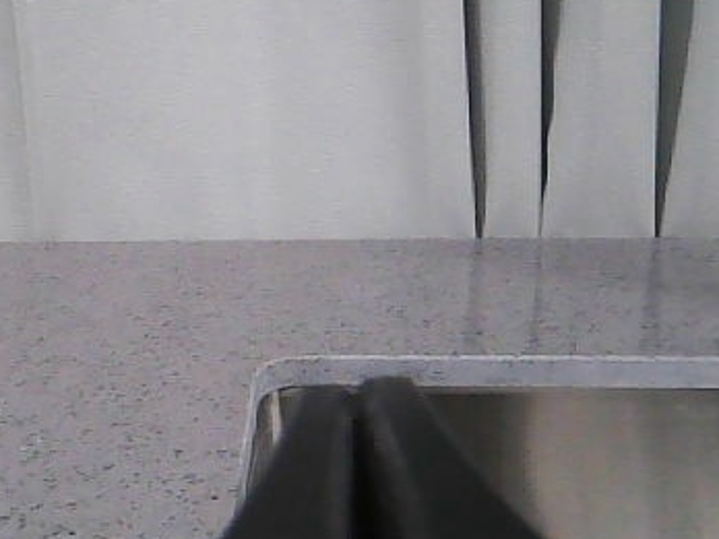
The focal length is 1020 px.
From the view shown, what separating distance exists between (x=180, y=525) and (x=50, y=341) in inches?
6.50

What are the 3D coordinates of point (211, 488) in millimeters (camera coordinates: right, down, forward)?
(-51, 76, 364)

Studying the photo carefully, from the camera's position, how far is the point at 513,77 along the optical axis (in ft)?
1.94

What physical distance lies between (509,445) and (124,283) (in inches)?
8.44

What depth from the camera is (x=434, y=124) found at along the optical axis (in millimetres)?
596

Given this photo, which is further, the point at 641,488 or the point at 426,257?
the point at 426,257

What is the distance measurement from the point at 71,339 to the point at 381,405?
0.40 m

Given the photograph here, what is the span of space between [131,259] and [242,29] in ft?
0.47

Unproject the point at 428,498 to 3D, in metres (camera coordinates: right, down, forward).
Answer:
(0.005, 0.018, 0.084)

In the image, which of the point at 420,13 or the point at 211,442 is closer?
the point at 211,442

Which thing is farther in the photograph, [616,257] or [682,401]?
[616,257]

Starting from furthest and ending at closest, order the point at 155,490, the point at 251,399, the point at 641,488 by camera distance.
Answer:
the point at 641,488, the point at 251,399, the point at 155,490

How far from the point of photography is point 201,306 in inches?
20.27

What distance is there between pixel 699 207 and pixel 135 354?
345mm

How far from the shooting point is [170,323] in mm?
495

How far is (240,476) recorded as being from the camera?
37.4cm

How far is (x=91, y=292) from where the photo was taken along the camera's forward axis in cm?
53.1

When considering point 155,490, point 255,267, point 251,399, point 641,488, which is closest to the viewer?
point 155,490

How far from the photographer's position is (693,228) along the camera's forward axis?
62.5 cm

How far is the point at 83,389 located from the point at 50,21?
23.6 cm

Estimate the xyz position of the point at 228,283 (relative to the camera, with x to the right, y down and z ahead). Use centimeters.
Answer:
(-6.9, 0.8, 54.2)

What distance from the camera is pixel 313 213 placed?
0.61m

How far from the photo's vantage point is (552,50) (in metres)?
0.59
